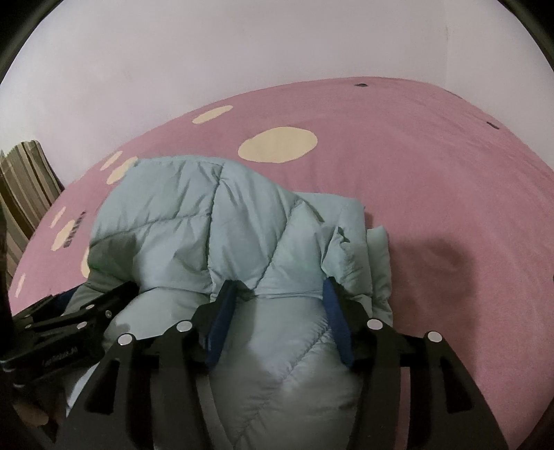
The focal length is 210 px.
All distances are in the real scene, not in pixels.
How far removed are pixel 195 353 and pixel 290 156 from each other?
206 millimetres

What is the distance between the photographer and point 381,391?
4.4 cm

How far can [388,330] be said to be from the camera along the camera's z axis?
2.77 inches

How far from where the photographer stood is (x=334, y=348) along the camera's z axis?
8.2 cm

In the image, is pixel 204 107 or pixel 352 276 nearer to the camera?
pixel 352 276

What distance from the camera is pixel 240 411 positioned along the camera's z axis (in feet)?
0.215

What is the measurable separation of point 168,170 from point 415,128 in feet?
0.988

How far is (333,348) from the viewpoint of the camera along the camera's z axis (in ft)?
0.270

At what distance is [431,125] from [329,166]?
207mm

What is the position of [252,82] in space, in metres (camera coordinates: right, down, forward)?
(-0.080, -0.442, 0.513)

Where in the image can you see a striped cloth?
(24, 186)

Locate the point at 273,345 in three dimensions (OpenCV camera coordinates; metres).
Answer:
(-0.003, 0.052, 0.089)

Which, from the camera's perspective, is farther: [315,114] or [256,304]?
[315,114]

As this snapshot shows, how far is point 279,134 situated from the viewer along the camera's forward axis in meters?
0.266

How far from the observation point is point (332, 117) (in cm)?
27.6

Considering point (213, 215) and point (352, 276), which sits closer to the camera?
point (352, 276)

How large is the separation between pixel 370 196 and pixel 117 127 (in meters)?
0.870

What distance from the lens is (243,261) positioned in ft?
0.401
